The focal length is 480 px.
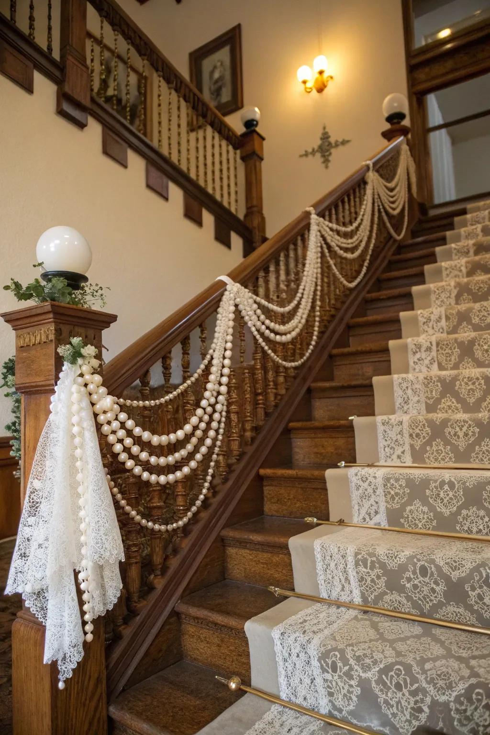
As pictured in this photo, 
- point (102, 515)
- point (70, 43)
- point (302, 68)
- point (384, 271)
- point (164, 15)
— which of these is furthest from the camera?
point (164, 15)

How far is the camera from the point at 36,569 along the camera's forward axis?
1048mm

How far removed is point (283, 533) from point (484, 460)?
2.25 ft

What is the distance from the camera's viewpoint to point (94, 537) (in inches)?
42.8

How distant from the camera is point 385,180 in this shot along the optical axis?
11.3ft

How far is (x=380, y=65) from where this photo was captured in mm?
4543

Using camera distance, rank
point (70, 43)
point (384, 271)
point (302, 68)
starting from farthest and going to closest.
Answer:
1. point (302, 68)
2. point (384, 271)
3. point (70, 43)

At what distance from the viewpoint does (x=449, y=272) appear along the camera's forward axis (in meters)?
2.60

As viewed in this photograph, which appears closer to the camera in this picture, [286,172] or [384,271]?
[384,271]

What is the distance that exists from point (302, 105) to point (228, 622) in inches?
200

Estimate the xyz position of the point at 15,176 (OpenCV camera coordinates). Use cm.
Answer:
(-115, -95, 240)

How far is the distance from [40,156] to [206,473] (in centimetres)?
192

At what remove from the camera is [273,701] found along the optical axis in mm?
1145

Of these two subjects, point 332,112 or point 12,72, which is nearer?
point 12,72

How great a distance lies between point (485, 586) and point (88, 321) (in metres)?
1.14

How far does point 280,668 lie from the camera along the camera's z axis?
1160 mm

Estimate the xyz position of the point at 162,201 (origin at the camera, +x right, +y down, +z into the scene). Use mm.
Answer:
(-558, -1122, 3256)

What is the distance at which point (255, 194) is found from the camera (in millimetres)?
4238

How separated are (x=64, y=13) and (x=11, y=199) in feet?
3.97

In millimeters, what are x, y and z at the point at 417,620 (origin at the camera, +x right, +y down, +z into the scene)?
(406, 596, 1134)

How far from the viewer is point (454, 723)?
2.96 ft

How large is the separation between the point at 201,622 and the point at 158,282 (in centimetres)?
227

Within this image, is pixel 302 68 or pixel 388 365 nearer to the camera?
pixel 388 365
